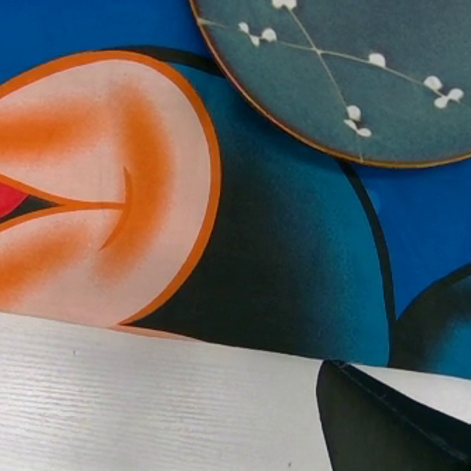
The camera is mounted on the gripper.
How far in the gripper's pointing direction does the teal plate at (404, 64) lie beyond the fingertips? 0.186 meters.
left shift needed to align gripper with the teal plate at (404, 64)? Nope.
